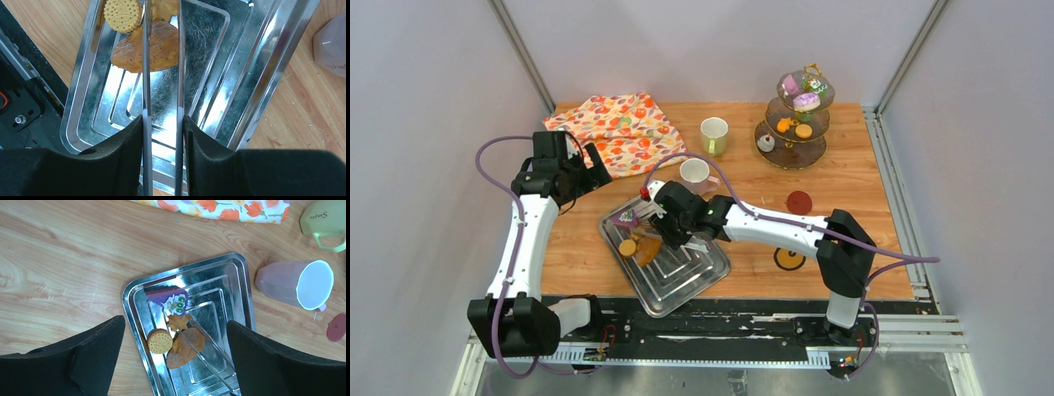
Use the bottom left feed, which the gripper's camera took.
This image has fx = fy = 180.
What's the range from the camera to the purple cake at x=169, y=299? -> Relative to the camera, the purple cake at x=169, y=299 sits at a depth of 29.9 centimeters.
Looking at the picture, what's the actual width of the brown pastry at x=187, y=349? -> The breadth of the brown pastry at x=187, y=349 is about 5.5 centimeters.
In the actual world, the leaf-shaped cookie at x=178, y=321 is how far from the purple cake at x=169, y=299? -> The purple cake at x=169, y=299 lies at a distance from the leaf-shaped cookie at x=178, y=321 of about 6.4 centimeters.
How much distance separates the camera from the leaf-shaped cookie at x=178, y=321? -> The distance from the camera to the leaf-shaped cookie at x=178, y=321 is 34.3 centimeters.
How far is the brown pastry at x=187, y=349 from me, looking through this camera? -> The estimated depth of the brown pastry at x=187, y=349 from the camera is 34.4 centimeters.
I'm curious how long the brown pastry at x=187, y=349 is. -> End to end, the brown pastry at x=187, y=349 spans about 9.7 centimeters.
